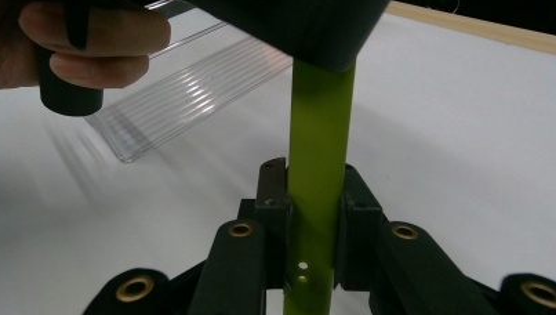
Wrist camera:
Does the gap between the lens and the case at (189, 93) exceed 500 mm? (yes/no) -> no
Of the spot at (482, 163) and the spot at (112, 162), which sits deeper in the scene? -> the spot at (112, 162)
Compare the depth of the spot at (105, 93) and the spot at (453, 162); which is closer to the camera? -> the spot at (453, 162)
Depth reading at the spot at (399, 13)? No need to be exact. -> 394 mm
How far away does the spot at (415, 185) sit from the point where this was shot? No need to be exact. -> 205 mm
